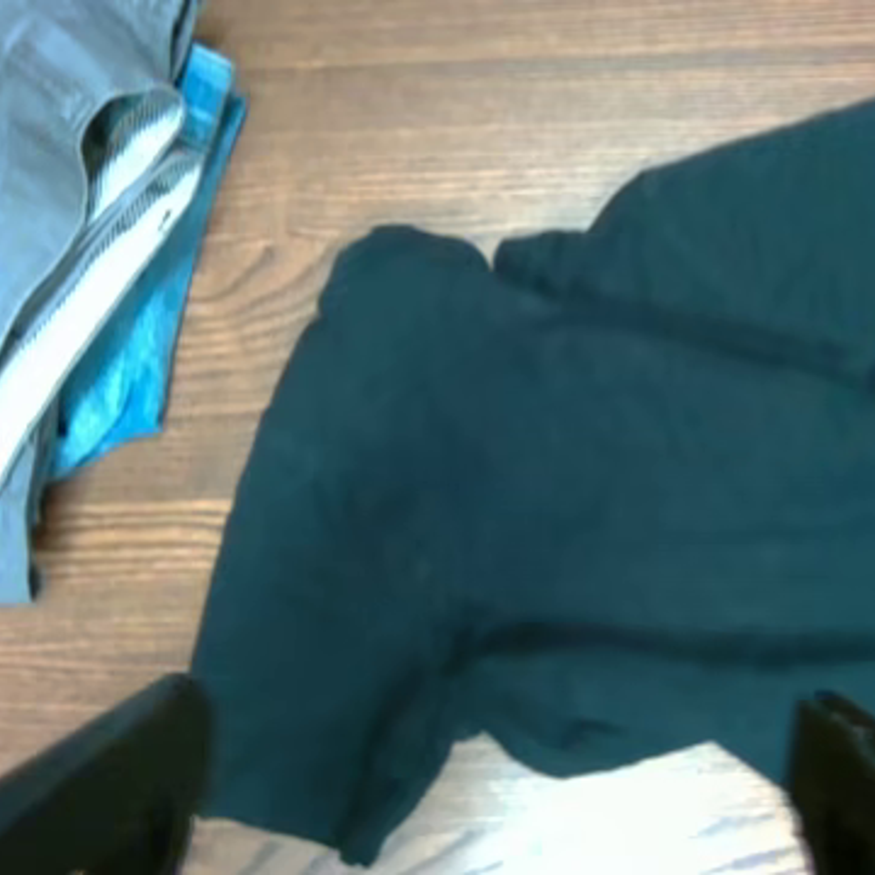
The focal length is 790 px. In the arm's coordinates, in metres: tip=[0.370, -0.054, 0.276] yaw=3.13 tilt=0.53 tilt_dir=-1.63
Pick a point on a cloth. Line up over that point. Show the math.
Cloth: pixel (117, 385)
Where the gripper would land: (484, 550)
Error right in the image ~ -0.165 m
Error up in the image ~ 0.073 m
Image right, in the arm's axes = (cos(yaw), sin(yaw)) = (cos(3.13), sin(3.13)) = (-1.000, 0.012)
Image up, in the arm's axes = (-sin(yaw), cos(yaw)) = (-0.012, -1.000)
Move = error right * image right + error up * image up = -0.165 * (-1.000, 0.012) + 0.073 * (-0.012, -1.000) = (0.164, -0.075) m
New position = tip + move = (0.370, -0.054) + (0.164, -0.075) = (0.534, -0.129) m
Distance to move = sqrt(0.164**2 + (-0.075)**2) = 0.180 m
Lined up before moving (within 0.02 m)? 0.180 >= 0.02, so no
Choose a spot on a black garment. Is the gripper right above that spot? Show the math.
Black garment: pixel (674, 482)
Where the gripper would land: (484, 550)
Error right in the image ~ 0.091 m
Error up in the image ~ 0.034 m
Image right, in the arm's axes = (cos(yaw), sin(yaw)) = (cos(3.13), sin(3.13)) = (-1.000, 0.012)
Image up, in the arm's axes = (-sin(yaw), cos(yaw)) = (-0.012, -1.000)
Move = error right * image right + error up * image up = 0.091 * (-1.000, 0.012) + 0.034 * (-0.012, -1.000) = (-0.091, -0.033) m
New position = tip + move = (0.370, -0.054) + (-0.091, -0.033) = (0.279, -0.087) m
Distance to move = sqrt((-0.091)**2 + (-0.033)**2) = 0.097 m
Lined up (within 0.02 m)? 0.097 >= 0.02, so no
